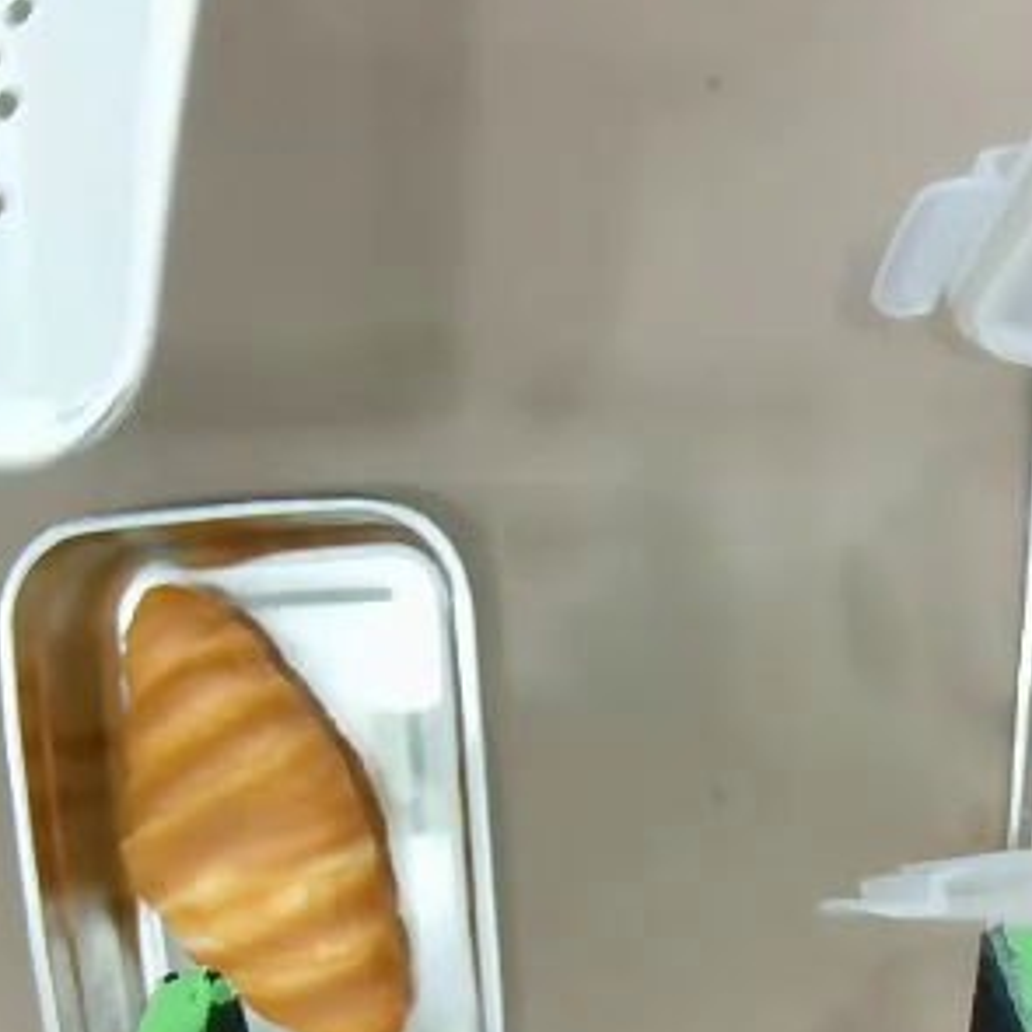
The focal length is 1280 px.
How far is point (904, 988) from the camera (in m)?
0.373
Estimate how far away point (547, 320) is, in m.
0.354
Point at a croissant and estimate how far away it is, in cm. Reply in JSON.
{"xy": [250, 813], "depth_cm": 32.7}
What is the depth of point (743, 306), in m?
0.353
